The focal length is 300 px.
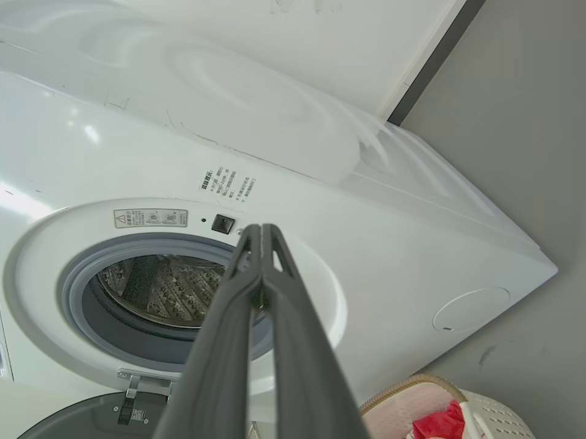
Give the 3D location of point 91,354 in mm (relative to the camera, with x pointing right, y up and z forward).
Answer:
(-351, -237, 483)

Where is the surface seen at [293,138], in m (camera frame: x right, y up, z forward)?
(0.000, 0.099, 0.364)

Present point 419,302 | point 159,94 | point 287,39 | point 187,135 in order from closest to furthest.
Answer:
point 187,135 → point 159,94 → point 419,302 → point 287,39

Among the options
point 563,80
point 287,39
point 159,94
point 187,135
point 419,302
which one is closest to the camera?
point 187,135

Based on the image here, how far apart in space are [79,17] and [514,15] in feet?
2.731

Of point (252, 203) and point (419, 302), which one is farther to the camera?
point (419, 302)

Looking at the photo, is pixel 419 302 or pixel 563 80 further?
pixel 563 80

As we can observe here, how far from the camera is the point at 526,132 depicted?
1.892 ft

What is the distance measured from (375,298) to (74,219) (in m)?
0.387

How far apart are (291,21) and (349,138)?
42.6 centimetres

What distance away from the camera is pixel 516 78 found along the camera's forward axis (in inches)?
24.53

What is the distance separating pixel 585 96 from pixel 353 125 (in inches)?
14.11

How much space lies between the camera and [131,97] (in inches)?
9.93

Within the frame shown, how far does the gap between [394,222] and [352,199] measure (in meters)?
0.061

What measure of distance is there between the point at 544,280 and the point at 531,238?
8.7 cm

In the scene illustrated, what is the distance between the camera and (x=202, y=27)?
0.699 meters

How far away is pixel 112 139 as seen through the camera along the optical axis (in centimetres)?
24.3

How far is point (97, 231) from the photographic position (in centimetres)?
32.2

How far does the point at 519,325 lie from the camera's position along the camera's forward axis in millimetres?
490

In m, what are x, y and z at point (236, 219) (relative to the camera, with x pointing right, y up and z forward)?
(-0.064, 0.000, 0.336)

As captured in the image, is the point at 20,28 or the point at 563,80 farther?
the point at 563,80

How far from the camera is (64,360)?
1.540 ft

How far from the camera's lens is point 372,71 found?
82.5cm
